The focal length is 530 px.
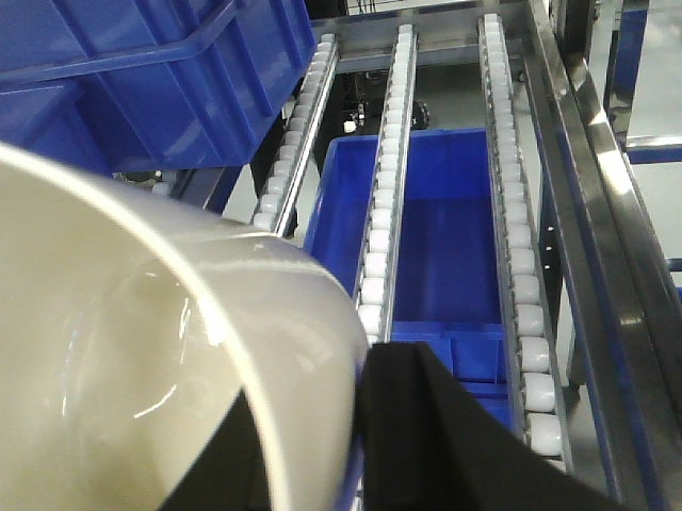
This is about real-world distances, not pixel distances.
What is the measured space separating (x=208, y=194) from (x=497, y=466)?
2.091ft

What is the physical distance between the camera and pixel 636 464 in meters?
0.376

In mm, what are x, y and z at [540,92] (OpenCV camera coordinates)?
(289, -212, 765)

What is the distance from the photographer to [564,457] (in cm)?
39.7

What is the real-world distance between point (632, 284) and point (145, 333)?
42.1 centimetres

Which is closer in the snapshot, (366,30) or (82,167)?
(82,167)

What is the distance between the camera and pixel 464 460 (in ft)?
0.247

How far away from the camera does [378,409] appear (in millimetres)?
87

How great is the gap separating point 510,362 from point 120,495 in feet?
1.233

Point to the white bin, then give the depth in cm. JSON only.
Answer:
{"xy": [161, 363], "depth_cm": 17.1}

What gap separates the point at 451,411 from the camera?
0.088 metres

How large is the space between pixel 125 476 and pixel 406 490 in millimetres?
126

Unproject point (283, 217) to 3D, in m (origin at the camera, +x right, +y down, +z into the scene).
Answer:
(-0.071, -0.027, 0.673)

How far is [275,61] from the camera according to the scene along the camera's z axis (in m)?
0.761

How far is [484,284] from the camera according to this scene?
0.982m

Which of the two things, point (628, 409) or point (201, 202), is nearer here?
point (628, 409)

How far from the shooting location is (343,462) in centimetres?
10.5

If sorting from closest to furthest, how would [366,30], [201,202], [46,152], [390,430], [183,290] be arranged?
1. [390,430]
2. [183,290]
3. [46,152]
4. [201,202]
5. [366,30]

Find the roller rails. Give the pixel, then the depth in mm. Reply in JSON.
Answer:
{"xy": [386, 181], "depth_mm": 673}
